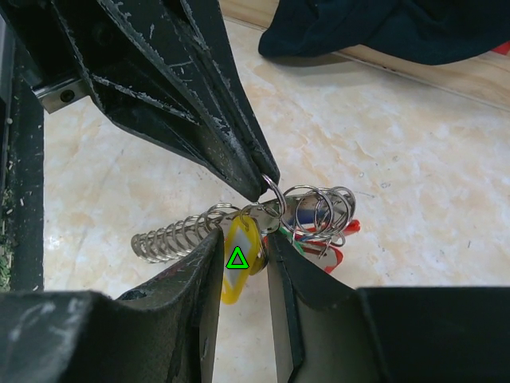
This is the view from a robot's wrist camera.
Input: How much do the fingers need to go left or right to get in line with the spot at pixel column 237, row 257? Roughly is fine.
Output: left: 5 mm
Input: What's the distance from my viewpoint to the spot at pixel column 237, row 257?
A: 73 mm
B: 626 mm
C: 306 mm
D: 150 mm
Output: D
